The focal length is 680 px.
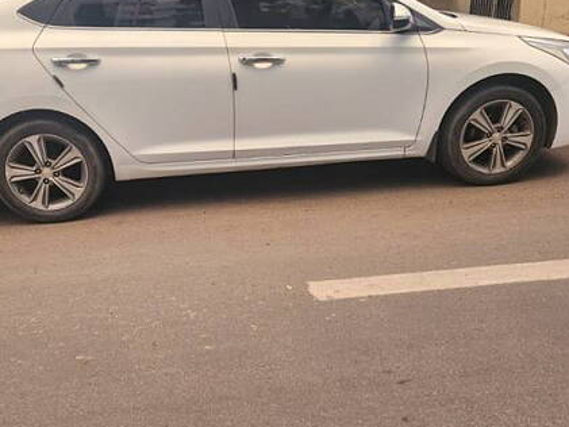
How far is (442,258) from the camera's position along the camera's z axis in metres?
3.68

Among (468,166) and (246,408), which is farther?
(468,166)

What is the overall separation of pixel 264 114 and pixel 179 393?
7.10 feet

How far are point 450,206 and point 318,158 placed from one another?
90cm

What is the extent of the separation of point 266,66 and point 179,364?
212 centimetres

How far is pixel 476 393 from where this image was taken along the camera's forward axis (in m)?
2.59

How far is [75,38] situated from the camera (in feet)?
13.2

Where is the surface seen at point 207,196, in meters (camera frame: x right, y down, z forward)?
(-0.54, -0.12, 4.76)

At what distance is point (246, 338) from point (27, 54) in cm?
226

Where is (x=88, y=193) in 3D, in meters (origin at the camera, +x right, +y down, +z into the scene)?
(-1.24, -0.12, 4.28)

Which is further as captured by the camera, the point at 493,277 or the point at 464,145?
the point at 464,145

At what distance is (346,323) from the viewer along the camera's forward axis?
3.06 m

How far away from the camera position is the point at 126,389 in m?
2.63

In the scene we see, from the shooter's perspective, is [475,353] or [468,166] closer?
[475,353]

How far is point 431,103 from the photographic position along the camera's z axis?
452 centimetres

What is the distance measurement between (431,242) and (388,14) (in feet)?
5.07

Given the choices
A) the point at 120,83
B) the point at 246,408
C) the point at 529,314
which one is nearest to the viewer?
the point at 246,408

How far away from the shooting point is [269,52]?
4.21m

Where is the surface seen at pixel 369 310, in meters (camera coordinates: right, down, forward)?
(0.39, 0.44, 3.17)

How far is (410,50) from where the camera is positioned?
440 cm

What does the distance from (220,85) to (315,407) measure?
230 centimetres

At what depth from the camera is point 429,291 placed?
3325 millimetres

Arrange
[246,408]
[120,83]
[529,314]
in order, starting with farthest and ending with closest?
1. [120,83]
2. [529,314]
3. [246,408]
